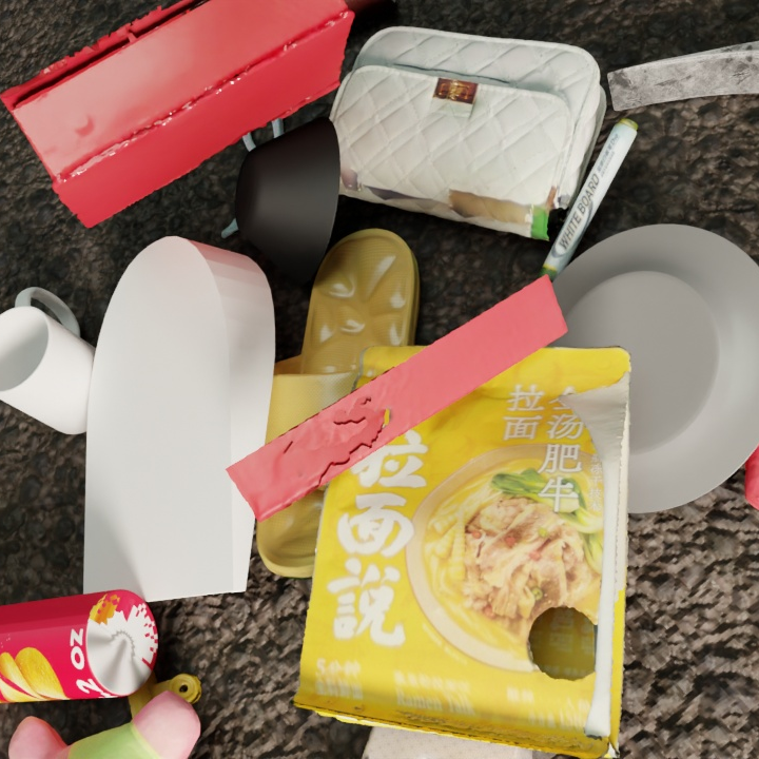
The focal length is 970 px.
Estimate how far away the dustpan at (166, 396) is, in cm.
69.7
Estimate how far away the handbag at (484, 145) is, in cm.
70.6
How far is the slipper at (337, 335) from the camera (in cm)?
66.8
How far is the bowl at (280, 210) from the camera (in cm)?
71.3
